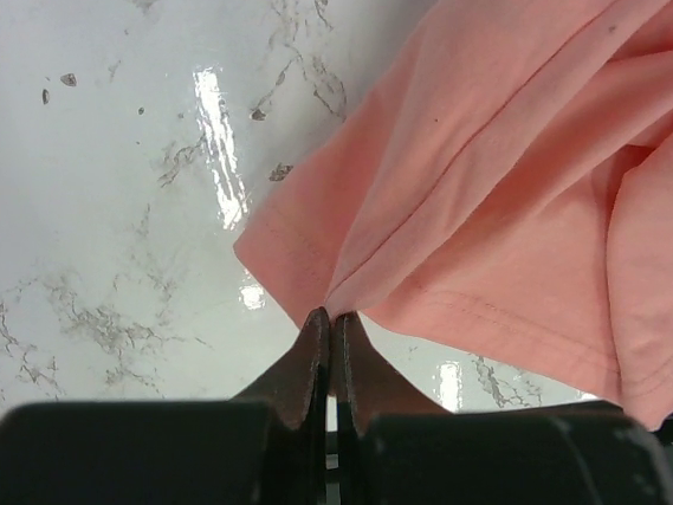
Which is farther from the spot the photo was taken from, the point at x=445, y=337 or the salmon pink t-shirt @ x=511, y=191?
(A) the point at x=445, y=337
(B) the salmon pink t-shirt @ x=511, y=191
A
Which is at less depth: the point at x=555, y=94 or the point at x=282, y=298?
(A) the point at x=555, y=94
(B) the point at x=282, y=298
A
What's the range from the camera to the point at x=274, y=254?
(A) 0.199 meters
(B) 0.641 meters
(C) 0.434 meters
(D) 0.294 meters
A
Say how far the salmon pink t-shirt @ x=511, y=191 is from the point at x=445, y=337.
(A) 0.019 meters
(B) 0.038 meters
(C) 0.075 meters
C
